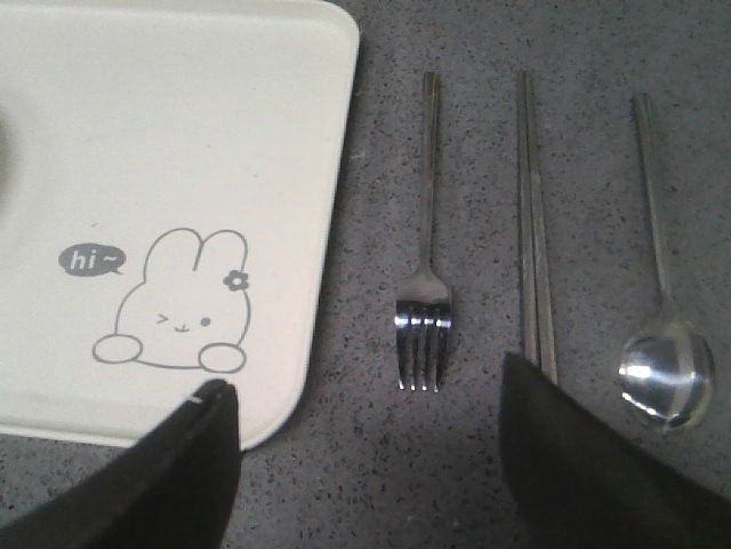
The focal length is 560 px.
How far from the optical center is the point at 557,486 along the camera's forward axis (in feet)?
0.293

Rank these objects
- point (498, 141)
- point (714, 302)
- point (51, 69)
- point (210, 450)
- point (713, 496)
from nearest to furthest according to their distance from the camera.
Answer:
point (713, 496) → point (210, 450) → point (714, 302) → point (498, 141) → point (51, 69)

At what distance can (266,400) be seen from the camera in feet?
0.768

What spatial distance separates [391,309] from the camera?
0.254 m

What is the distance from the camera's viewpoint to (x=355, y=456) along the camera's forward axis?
0.736ft

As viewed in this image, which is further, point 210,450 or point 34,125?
point 34,125

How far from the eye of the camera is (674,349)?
0.239m

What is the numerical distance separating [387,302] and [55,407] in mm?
147

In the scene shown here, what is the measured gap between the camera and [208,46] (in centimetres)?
33.9

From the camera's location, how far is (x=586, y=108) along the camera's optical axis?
30.9 cm

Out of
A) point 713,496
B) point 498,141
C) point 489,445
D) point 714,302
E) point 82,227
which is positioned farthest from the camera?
point 498,141

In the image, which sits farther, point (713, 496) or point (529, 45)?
point (529, 45)

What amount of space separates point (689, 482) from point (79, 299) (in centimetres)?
25.4

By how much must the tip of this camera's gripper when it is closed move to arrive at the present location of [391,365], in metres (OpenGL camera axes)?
(0.010, -0.013, -0.125)

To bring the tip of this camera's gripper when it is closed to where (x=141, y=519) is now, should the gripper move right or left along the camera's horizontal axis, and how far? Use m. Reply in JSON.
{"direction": "left", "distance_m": 0.030}

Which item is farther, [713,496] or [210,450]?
[210,450]

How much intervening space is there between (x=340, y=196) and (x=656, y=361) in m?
0.161

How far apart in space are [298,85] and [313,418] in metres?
0.188

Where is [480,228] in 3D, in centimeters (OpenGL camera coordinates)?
(5.8, 1.6, -27.4)

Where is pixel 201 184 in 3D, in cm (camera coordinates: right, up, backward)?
(-8.2, 3.9, -28.9)

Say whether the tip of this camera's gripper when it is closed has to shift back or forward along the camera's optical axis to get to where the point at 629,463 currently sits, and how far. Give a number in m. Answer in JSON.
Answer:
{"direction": "back", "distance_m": 0.038}

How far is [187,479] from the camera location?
0.087 metres

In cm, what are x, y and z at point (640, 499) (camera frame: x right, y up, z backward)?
(3.4, -2.9, -6.9)

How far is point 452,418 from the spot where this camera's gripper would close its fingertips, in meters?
0.123

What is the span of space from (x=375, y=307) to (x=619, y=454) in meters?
0.177

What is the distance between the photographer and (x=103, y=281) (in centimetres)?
26.4

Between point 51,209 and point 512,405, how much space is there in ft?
0.851
